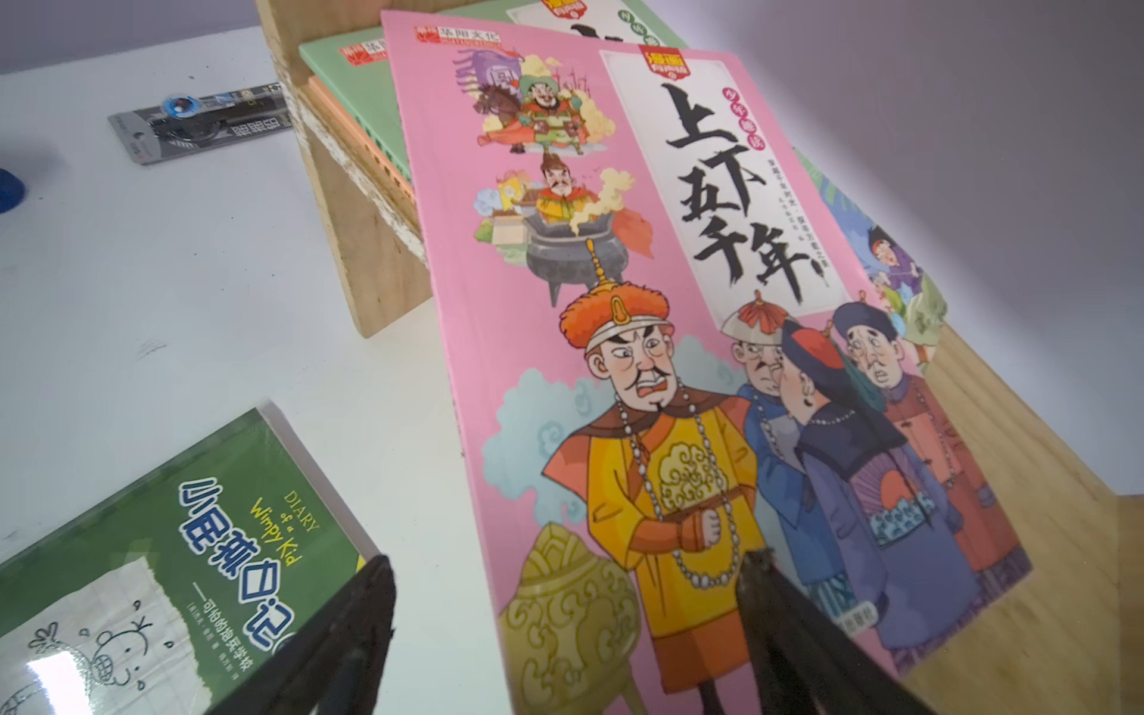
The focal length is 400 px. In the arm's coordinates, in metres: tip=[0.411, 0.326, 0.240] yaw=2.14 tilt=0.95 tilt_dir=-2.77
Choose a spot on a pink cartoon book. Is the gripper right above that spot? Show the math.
Pink cartoon book: pixel (618, 310)
Going straight down, the gripper lands at: (564, 578)
Error right in the picture ≈ 0.015 m
Error up in the picture ≈ 0.068 m
Picture right, in the arm's axes = (cos(yaw), sin(yaw)) = (cos(2.14), sin(2.14)) = (-0.539, 0.842)
Picture up, in the arm's axes = (-sin(yaw), cos(yaw)) = (-0.842, -0.539)
Move = error right × picture right + error up × picture up = 0.015 × (-0.539, 0.842) + 0.068 × (-0.842, -0.539) = (-0.065, -0.024) m
Target = tip + move = (0.411, 0.326) + (-0.065, -0.024) = (0.346, 0.302) m
Distance to move = √((-0.065)² + (-0.024)²) = 0.069 m
Lined up (within 0.02 m)? 0.069 ≥ 0.02, so no
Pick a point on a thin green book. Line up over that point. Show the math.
Thin green book: pixel (346, 61)
Going straight down, the gripper lands at: (564, 578)
Error right in the picture ≈ -0.085 m
Error up in the picture ≈ 0.157 m
Picture right, in the arm's axes = (cos(yaw), sin(yaw)) = (cos(2.14), sin(2.14)) = (-0.539, 0.842)
Picture up, in the arm's axes = (-sin(yaw), cos(yaw)) = (-0.842, -0.539)
Move = error right × picture right + error up × picture up = -0.085 × (-0.539, 0.842) + 0.157 × (-0.842, -0.539) = (-0.086, -0.156) m
Target = tip + move = (0.411, 0.326) + (-0.086, -0.156) = (0.325, 0.170) m
Distance to move = √((-0.086)² + (-0.156)²) = 0.178 m
Lined up to begin with (within 0.02 m)? 0.178 ≥ 0.02, so no
